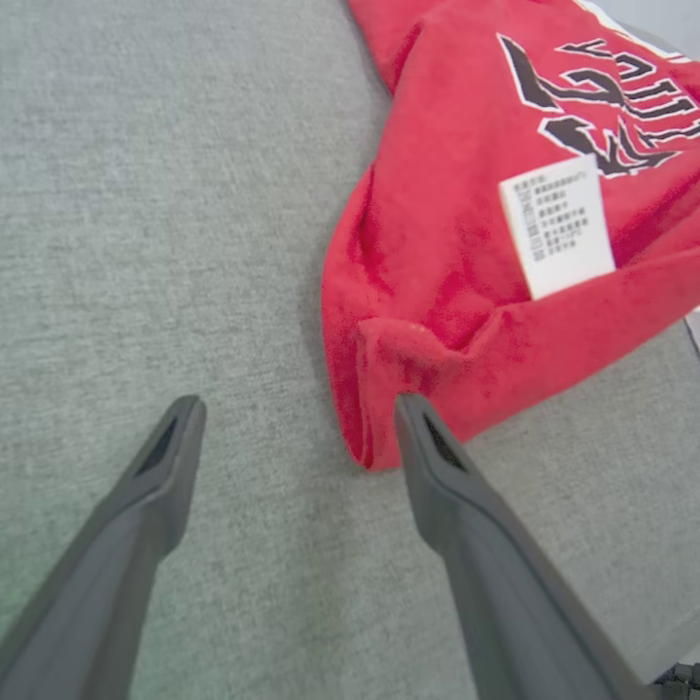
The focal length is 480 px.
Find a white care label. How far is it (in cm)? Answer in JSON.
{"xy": [556, 226], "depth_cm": 12.2}
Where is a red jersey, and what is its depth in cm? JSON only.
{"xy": [443, 293], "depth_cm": 13.2}
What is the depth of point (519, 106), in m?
0.203
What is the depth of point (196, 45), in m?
0.173
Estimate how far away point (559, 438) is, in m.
0.151
